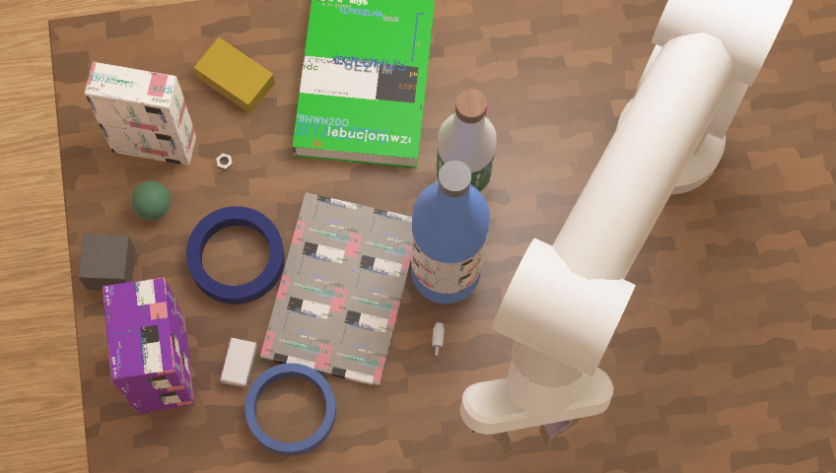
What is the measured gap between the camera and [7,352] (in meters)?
2.648

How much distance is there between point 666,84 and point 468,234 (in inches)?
9.90

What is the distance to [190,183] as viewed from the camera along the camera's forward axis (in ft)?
5.821

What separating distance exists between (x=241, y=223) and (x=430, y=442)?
1.041 feet

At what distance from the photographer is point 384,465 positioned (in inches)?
66.17

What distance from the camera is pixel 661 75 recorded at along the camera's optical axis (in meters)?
1.422

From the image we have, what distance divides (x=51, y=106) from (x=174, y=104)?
120.7 centimetres

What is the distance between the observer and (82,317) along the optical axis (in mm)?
1726

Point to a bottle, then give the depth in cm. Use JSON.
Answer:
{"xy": [449, 236], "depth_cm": 154.0}

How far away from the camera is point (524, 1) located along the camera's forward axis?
1847 millimetres

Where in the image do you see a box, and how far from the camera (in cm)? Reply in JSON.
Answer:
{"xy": [141, 112], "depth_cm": 164.7}

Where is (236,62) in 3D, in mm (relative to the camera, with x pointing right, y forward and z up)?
(-203, 1790, 195)

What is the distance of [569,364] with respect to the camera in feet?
4.636

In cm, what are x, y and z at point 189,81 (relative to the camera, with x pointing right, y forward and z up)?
(-25.8, 181.2, 17.6)

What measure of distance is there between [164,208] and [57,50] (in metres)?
0.242

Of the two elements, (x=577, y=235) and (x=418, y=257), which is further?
(x=418, y=257)

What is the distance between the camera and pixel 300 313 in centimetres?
171.9

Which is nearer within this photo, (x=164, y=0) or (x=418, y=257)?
(x=418, y=257)

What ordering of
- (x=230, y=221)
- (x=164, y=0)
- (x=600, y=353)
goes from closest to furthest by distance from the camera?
(x=600, y=353), (x=230, y=221), (x=164, y=0)
